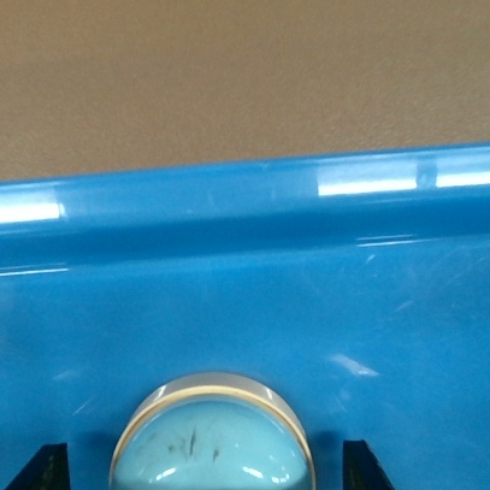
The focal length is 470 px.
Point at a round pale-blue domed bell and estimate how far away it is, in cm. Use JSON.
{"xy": [214, 474], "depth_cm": 12.3}
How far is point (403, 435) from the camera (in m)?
0.15
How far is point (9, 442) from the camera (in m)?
0.16
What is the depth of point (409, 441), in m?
0.15
